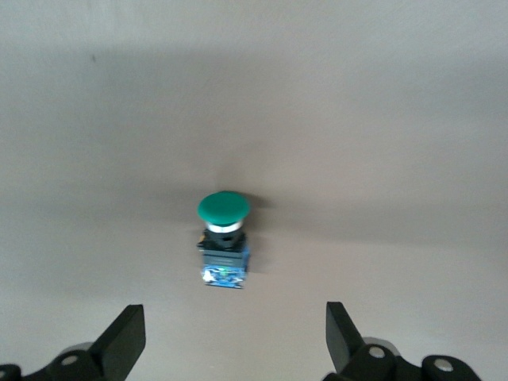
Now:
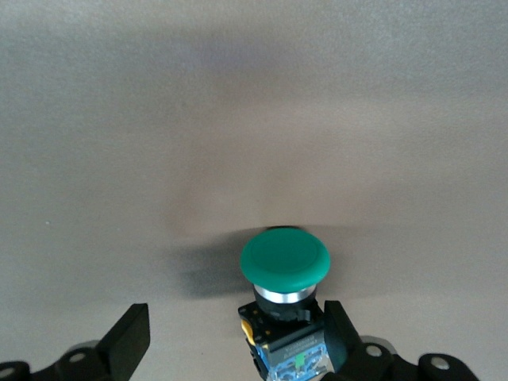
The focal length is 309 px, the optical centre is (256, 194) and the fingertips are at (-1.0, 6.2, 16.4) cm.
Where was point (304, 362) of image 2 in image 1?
[226, 274]
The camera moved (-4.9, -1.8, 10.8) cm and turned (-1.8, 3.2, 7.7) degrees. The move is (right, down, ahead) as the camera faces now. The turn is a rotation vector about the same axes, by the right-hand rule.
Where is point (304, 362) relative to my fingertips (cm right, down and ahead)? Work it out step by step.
In image 1: (226, 274)
Lens distortion: small
Corrected for the turn = (226, 274) rotated by (1.8, -3.2, -7.7) degrees = (219, 269)
Disparity in y = 269 - 362 = -93 px
Pixels from centre = 269 - 194 = 75 px
Depth = (focal length × move down - pixels from centre × move ahead) / disparity = (309 × (-1.8) - 75 × 10.8) / (-93) = (-556.2 - 810) / (-93) = -1366.2 / (-93) = 14.7 cm
Right of the camera = (x - centre x) × depth / focal length = (304 - 256) × 14.7 / 309 = 2.3 cm
Down from the camera = (y - centre y) × depth / focal length = (362 - 194) × 14.7 / 309 = 8.0 cm
Offset = (right, down, depth) - fingertips = (2.3, 8.0, 14.7) - (-1.0, 6.2, 16.4) = (3.3, 1.8, -1.7) cm
If I closed now, would that point be between the fingertips? maybe
